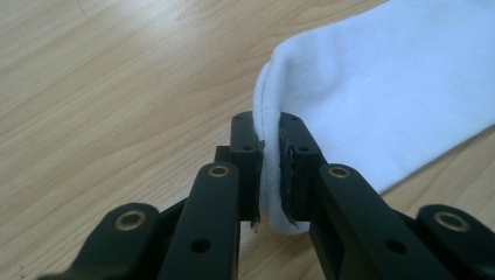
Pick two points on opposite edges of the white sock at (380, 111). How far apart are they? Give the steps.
Actual size ≈ 8.2 cm
Edge pixels: (336, 24), (411, 171)
Size in the image = √((411 − 336)² + (171 − 24)²) = 165 px
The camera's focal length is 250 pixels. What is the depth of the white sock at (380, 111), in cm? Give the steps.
Distance from the camera = focal length × actual size / size in the image = 250 × 8.2 / 165 = 12.4 cm
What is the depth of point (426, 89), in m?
0.12
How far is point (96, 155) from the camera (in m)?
0.14
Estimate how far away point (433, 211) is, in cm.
6.0
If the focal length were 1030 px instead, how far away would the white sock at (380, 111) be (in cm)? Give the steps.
Distance from the camera = focal length × actual size / size in the image = 1030 × 8.2 / 165 = 51.2 cm
